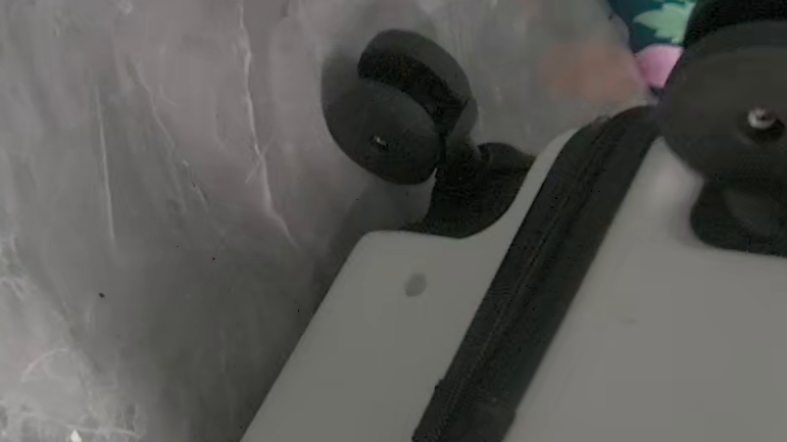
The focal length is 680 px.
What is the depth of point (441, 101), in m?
0.324
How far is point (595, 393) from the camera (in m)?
0.203
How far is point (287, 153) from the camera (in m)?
0.326
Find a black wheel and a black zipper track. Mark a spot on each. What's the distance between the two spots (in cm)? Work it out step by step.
Black wheel: pixel (770, 103), depth ≈ 19.0 cm
Black zipper track: pixel (519, 316), depth ≈ 22.9 cm
Gap in the image plane ≈ 8.5 cm
Depth gap = 22.9 - 19.0 = 3.9 cm
Total distance = √(gap in the image plane² + depth gap²) = √(8.5² + 3.9²) = 9.4 cm
